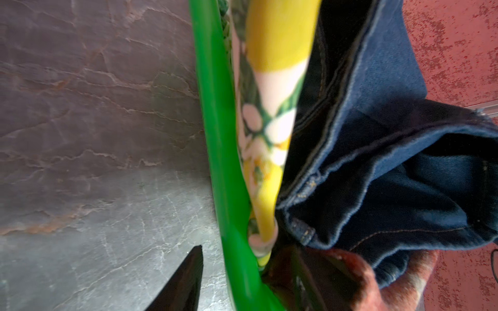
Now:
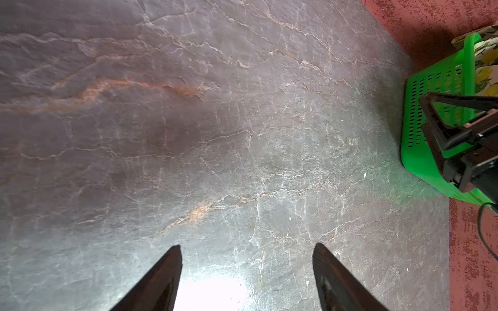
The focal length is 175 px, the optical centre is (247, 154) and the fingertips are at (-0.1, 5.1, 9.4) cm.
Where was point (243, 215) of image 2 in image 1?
out of view
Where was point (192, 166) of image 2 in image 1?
out of view
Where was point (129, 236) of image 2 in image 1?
out of view
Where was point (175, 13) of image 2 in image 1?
[34, 124]
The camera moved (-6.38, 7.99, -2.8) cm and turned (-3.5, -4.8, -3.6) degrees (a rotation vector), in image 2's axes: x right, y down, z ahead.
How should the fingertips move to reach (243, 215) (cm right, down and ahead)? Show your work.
Match in image 1: out of view, so can't triangulate
Estimated depth ≈ 17.4 cm
Right of the camera ≈ -0.4 cm
Down from the camera ≈ 5.7 cm
Offset = (right, down, depth) − fingertips = (-0.4, 5.7, 17.4) − (-0.1, 5.1, 9.4) = (-0.3, 0.6, 8.0) cm
Between the fingers? no
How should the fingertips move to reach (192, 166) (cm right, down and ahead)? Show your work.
Match in image 1: out of view, so can't triangulate
Estimated depth ≈ 15.2 cm
Right of the camera = (x − centre x) × depth / focal length = (192 − 247) × 15.2 / 175 = -4.8 cm
Down from the camera = (y − centre y) × depth / focal length = (166 − 154) × 15.2 / 175 = 1.0 cm
Offset = (right, down, depth) − fingertips = (-4.8, 1.0, 15.2) − (-0.1, 5.1, 9.4) = (-4.7, -4.1, 5.8) cm
Between the fingers? no
